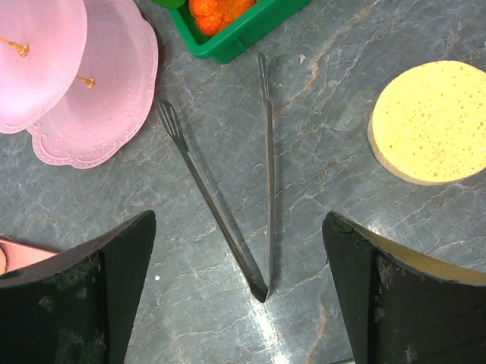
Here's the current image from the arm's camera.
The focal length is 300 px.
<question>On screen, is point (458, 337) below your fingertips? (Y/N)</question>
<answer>Y</answer>
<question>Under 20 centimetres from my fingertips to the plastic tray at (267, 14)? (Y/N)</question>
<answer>N</answer>
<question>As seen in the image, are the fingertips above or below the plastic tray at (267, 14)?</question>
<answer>below</answer>
